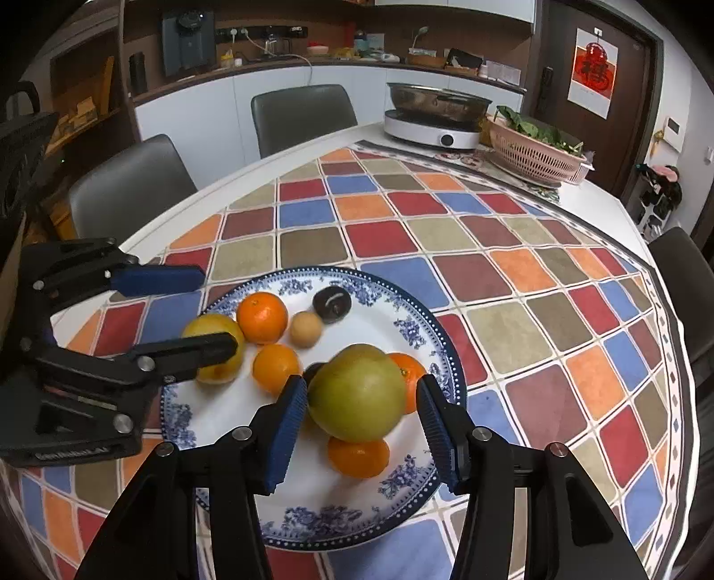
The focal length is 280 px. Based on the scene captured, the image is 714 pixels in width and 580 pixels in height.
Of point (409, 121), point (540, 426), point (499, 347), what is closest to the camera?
point (540, 426)

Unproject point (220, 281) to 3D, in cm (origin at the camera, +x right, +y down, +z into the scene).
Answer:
(-14.3, -2.7, 25.3)

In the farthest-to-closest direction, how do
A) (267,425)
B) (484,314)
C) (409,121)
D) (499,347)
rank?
(409,121), (484,314), (499,347), (267,425)

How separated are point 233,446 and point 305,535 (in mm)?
94

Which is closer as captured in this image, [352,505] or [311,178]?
[352,505]

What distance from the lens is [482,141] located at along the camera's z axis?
595 mm

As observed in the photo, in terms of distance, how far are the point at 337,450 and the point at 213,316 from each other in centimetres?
11.7

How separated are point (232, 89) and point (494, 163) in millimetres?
926

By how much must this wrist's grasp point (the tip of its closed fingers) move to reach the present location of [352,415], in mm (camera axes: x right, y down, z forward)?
(-5, 13, -10)

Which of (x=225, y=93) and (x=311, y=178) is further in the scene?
(x=225, y=93)

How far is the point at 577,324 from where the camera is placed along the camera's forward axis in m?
0.23

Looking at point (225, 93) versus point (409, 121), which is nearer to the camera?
point (409, 121)

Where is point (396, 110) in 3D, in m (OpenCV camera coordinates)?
(0.093, -0.512, 0.580)

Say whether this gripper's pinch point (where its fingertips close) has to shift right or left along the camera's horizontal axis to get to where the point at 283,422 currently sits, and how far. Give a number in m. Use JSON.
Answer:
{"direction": "left", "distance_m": 0.027}

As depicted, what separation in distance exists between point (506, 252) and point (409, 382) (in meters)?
0.23

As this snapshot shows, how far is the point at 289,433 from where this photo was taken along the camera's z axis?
0.293ft

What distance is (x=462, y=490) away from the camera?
6.1cm

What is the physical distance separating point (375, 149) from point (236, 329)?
516 millimetres

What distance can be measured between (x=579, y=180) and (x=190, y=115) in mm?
1242

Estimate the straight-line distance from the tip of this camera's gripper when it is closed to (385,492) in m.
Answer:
0.07

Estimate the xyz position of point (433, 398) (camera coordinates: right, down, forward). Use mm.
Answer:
(27, 34, 97)

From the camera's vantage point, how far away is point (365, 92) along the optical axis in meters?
1.26

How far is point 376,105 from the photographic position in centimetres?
140.5

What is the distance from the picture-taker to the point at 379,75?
1.27m

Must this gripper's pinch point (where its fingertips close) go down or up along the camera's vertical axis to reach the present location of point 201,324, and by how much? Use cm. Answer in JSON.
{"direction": "up", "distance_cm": 2.6}

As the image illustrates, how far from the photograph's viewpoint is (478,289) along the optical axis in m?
0.25

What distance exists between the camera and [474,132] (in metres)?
0.51
